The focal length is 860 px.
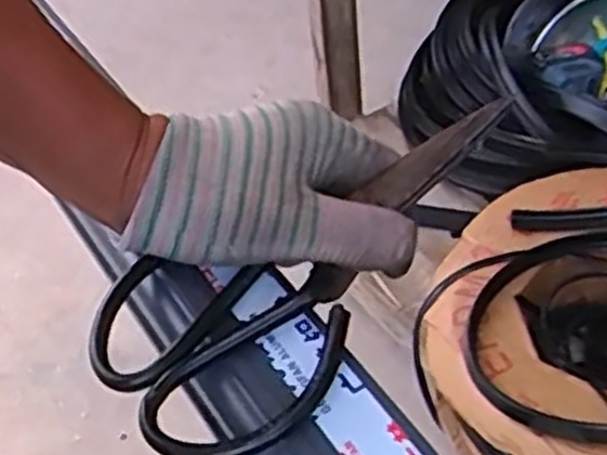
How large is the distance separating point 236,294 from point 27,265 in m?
1.249

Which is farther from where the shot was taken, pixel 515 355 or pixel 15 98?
pixel 515 355

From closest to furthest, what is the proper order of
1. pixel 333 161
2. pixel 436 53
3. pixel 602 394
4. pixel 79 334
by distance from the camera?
pixel 333 161
pixel 602 394
pixel 436 53
pixel 79 334

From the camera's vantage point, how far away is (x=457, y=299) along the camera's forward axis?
1.045m

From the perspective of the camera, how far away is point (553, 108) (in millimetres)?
1189

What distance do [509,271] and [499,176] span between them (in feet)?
0.659

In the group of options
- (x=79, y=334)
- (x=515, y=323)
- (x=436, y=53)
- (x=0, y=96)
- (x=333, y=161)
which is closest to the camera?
(x=0, y=96)

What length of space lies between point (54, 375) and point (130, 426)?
0.168m

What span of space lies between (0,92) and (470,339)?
74.7 cm

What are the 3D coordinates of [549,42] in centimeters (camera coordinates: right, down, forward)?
(36.9, -27.7, 133.0)

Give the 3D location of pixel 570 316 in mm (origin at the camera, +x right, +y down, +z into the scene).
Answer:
(335, 113, 1093)

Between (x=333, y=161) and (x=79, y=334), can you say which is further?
(x=79, y=334)

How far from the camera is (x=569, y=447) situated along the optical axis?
34.96 inches

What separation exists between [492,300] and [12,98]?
77.1cm

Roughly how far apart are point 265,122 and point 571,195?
0.829 metres

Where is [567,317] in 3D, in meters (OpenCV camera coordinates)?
(0.329, 0.113, 1.087)

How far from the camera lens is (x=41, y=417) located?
136.2 centimetres

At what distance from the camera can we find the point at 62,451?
4.376 ft

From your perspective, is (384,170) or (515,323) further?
(515,323)

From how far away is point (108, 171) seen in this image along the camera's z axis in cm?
35.9

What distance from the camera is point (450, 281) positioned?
3.543 ft

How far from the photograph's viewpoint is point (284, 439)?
13.32 inches

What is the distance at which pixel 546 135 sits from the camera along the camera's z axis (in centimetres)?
118.0
